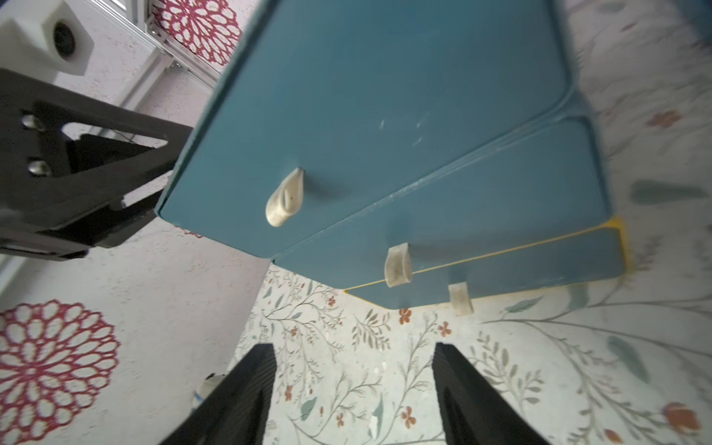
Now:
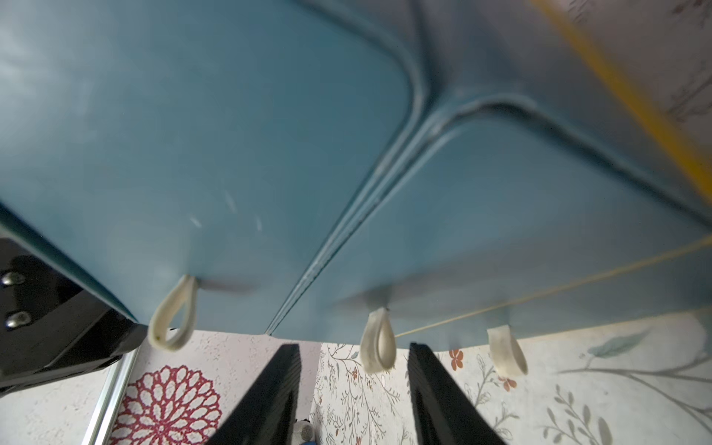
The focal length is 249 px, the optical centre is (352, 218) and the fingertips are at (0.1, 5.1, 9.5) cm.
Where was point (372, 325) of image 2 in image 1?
[398, 255]
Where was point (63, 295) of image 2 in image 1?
[78, 166]
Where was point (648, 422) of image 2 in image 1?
[531, 348]
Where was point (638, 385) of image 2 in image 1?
[530, 327]
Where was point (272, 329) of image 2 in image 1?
[283, 253]
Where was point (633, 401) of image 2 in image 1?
[525, 337]
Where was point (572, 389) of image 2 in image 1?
[489, 333]
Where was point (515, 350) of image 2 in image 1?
[468, 298]
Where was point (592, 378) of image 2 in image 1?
[503, 325]
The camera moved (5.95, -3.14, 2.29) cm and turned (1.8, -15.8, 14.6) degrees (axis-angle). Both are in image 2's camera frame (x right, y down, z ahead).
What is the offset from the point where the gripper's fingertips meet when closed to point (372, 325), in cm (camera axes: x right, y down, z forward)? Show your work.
In image 1: (398, 255)
Lens distortion: small
Corrected for the turn = (398, 255) rotated by (-1.8, 15.8, -14.6) degrees = (485, 244)
Parallax in x = 485 - 372 = 113 px
Pixels from centre = 485 - 352 = 133 px
Depth = (focal length * move right - pixels from centre * move ahead) / parallax = (249 * 5.95 - 133 * 2.29) / 113 = (1481.55 - 304.57) / 113 = 1176.98 / 113 = 10.4 cm
Right of the camera ≈ 0.8 cm
Down from the camera ≈ 4.2 cm
From the fingertips = (right, down, depth) - fingertips = (0.8, 4.2, 10.4) - (0.1, 5.1, 9.5) = (0.7, -0.9, 0.9) cm
Would closing now pinch that exact spot? maybe
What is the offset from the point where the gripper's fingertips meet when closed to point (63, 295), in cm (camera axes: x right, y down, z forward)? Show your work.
In image 1: (78, 166)
Lens distortion: small
Corrected for the turn = (78, 166) rotated by (-1.8, 15.8, -14.6) degrees = (195, 232)
Parallax in x = 195 - 63 = 132 px
Pixels from centre = 195 - 352 = -157 px
Depth = (focal length * move right - pixels from centre * move ahead) / parallax = (249 * 5.95 - (-157) * 2.29) / 132 = (1481.55 - (-359.53)) / 132 = 1841.08 / 132 = 13.9 cm
Right of the camera ≈ -16.2 cm
Down from the camera ≈ 4.1 cm
From the fingertips = (right, down, depth) - fingertips = (-16.2, 4.1, 13.9) - (0.1, 5.1, 9.5) = (-16.3, -1.0, 4.4) cm
Would closing now pinch that exact spot? no
